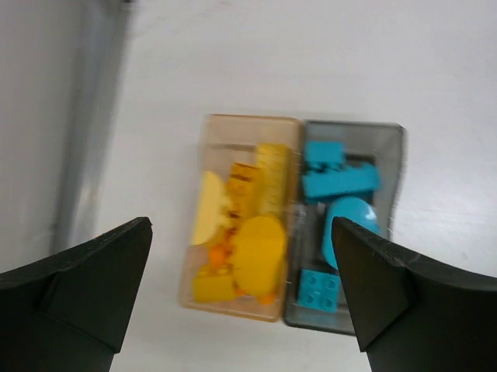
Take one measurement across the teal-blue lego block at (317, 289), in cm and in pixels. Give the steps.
Actual size ≈ 3.4 cm
Opposite edges: (299, 286), (338, 294)
Size in pixels = √((338 − 299)² + (294 − 286)²) = 40 px
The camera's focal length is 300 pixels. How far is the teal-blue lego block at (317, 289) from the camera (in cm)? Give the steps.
Distance from the camera = focal length × actual size / size in pixels = 300 × 3.4 / 40 = 25.5 cm
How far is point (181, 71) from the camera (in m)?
0.350
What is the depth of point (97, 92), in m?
0.370
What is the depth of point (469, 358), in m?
0.060
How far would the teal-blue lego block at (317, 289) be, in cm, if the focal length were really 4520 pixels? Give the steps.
Distance from the camera = focal length × actual size / size in pixels = 4520 × 3.4 / 40 = 384.2 cm
